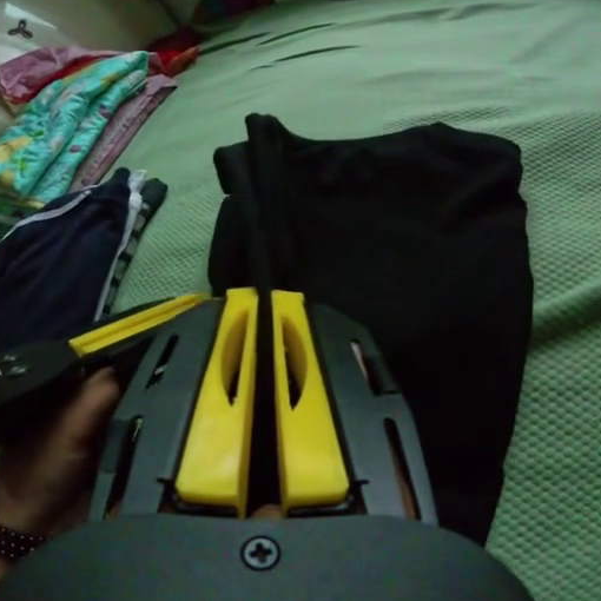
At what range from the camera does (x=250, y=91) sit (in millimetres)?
566

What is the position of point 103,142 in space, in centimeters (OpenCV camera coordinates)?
(-44.4, -36.7, 62.0)

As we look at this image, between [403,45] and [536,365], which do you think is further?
[403,45]

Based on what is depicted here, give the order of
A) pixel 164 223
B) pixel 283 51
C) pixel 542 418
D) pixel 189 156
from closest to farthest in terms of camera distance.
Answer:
pixel 542 418 → pixel 164 223 → pixel 189 156 → pixel 283 51

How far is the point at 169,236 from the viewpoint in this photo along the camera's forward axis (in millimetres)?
373

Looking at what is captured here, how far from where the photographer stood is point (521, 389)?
18.3cm

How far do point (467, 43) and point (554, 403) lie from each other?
60.4cm

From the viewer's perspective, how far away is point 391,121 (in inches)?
14.13

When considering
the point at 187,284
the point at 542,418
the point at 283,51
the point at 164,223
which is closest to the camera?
the point at 542,418

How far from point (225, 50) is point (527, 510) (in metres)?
1.192

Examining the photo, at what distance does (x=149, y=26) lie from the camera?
103.7cm

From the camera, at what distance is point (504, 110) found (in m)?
0.311

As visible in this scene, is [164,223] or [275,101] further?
[275,101]

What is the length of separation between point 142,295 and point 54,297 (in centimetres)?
10.9

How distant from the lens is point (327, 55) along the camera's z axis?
0.550 m

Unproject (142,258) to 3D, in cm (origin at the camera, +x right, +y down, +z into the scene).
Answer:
(-19.3, -5.3, 37.2)

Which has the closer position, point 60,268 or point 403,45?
point 60,268

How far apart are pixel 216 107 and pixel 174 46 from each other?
2.178 feet

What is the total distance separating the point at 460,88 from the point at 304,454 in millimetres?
481

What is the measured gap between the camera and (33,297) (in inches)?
12.52

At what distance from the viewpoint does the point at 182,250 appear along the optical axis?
1.155ft

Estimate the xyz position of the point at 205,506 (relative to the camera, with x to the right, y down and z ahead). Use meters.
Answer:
(-0.019, 0.042, 0.057)

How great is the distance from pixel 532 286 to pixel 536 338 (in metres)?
0.037
